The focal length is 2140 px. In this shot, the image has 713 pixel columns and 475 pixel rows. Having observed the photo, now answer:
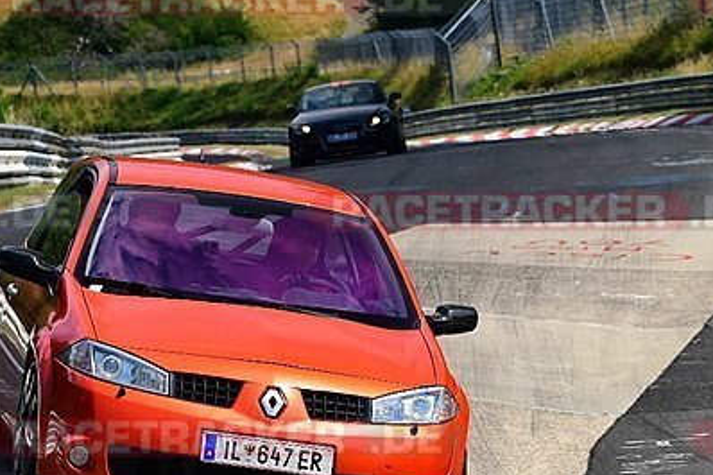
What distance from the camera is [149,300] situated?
9.20 metres

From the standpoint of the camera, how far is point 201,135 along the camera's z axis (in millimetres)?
67171

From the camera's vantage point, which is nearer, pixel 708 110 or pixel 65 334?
pixel 65 334

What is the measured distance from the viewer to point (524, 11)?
5798 cm

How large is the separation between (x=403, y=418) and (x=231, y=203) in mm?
1695

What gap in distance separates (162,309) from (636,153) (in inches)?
870

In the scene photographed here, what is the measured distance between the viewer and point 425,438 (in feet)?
29.1

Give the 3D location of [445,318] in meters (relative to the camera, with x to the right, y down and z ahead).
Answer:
(0.41, 0.37, 9.96)

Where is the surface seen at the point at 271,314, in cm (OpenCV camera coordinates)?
(-37, 34, 930)

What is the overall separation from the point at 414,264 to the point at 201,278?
10465 millimetres

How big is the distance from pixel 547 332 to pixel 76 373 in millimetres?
8099

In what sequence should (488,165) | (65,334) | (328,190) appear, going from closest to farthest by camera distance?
(65,334) → (328,190) → (488,165)

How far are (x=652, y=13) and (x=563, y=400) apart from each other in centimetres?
4016

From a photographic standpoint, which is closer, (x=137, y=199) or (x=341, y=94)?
(x=137, y=199)

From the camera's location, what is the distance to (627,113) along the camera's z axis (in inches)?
1748

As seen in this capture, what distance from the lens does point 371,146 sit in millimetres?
35611

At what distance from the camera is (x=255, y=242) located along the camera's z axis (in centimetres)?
992

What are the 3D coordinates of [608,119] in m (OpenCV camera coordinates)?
(5.25, -2.47, 45.16)

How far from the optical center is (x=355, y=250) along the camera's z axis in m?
10.1

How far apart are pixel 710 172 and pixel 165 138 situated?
107ft

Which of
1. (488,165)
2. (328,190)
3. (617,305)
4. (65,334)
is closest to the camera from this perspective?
(65,334)

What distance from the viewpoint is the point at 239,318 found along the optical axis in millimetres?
9140

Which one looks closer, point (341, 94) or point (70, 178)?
point (70, 178)
